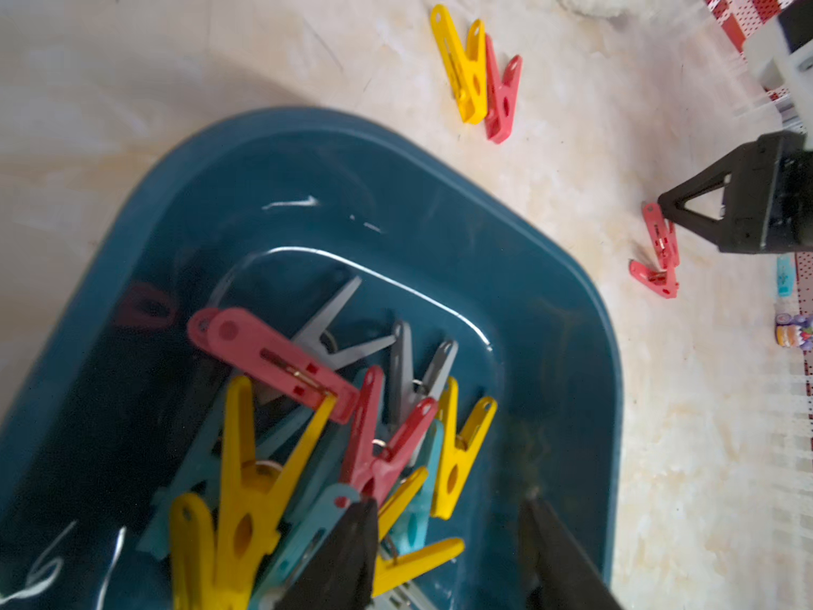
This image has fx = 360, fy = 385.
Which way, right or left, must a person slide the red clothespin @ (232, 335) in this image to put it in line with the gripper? Right.
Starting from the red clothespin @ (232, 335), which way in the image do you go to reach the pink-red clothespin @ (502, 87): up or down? Up.
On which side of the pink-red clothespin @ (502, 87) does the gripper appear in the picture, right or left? Left.
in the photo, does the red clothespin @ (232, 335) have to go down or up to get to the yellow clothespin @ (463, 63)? Up.
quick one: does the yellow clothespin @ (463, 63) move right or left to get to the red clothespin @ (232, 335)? Left.
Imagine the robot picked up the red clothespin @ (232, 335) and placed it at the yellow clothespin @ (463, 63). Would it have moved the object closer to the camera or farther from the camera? Farther.
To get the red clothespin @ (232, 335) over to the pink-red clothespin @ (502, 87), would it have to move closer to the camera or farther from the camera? Farther.
